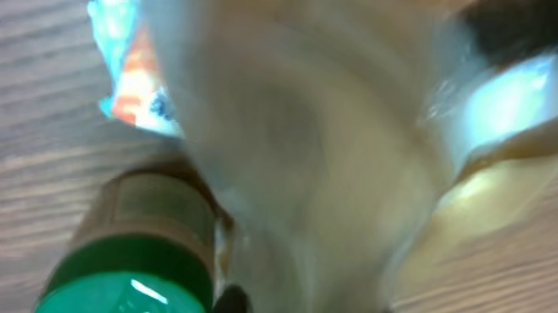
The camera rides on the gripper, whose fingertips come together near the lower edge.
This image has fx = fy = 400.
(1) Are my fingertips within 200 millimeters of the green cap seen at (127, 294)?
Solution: Yes
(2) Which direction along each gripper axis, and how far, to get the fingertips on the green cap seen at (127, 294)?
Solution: Left: 66 millimeters, down: 30 millimeters and forward: 36 millimeters
